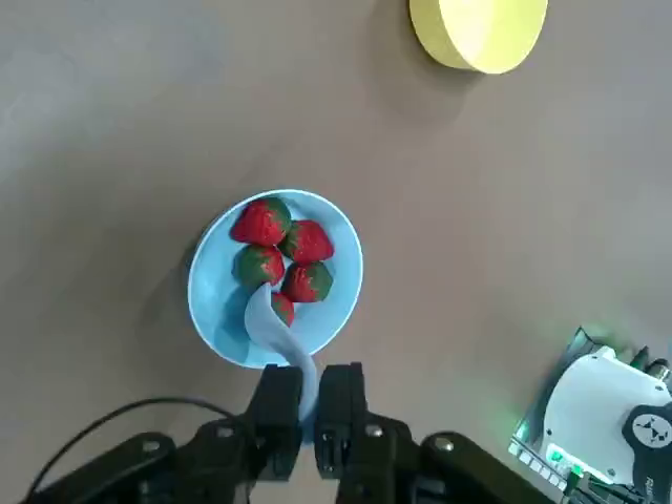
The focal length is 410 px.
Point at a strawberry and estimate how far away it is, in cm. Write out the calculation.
Pixel: (286, 252)
Edges: (288, 231), (329, 257)
Size in the image = sqrt((329 - 288)^2 + (257 - 231)^2) = 49 px
Actual size ≈ 3.4 cm
Depth = focal length * actual size / size in the image = 410 * 3.4 / 49 = 28.4 cm
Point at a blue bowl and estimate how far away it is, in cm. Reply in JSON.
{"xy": [215, 305], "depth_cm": 27.1}
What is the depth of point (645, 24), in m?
0.48
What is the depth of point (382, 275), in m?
0.36
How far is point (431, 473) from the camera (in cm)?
9.8
